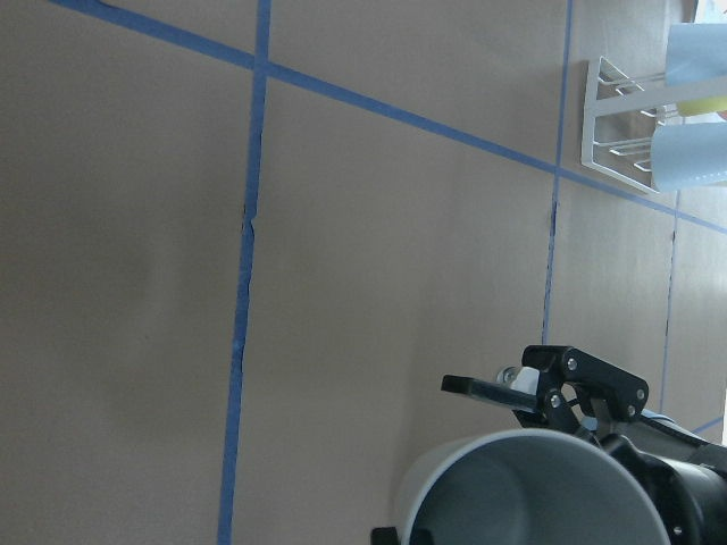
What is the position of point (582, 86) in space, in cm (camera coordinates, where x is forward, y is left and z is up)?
(63.8, -26.4, 22.8)

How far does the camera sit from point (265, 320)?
36.1 centimetres

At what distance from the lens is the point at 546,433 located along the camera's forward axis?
21.1cm

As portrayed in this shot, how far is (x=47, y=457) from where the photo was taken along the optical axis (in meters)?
0.276

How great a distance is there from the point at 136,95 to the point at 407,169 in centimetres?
22.2

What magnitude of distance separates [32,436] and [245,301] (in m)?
0.138

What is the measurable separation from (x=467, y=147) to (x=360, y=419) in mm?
268

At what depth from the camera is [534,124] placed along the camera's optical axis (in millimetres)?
572

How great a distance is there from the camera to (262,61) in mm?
348

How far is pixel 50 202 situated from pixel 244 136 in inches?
4.81

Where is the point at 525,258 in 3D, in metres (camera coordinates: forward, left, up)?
(0.575, -0.175, 0.019)

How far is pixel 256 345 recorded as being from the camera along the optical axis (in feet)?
1.172

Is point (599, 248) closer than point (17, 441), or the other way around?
point (17, 441)

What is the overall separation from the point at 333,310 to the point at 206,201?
0.127 meters

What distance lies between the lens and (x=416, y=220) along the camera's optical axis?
45.7 cm

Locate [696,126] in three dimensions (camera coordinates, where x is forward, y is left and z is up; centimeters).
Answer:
(57.4, -36.3, 16.3)

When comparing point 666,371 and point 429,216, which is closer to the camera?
point 429,216

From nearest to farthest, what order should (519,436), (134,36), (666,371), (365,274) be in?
(519,436)
(134,36)
(365,274)
(666,371)

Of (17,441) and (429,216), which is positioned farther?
(429,216)

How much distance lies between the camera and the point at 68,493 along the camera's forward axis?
284 millimetres

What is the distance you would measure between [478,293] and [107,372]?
0.345 metres

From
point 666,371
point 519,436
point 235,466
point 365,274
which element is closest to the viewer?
point 519,436

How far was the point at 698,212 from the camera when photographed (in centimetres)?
95.2
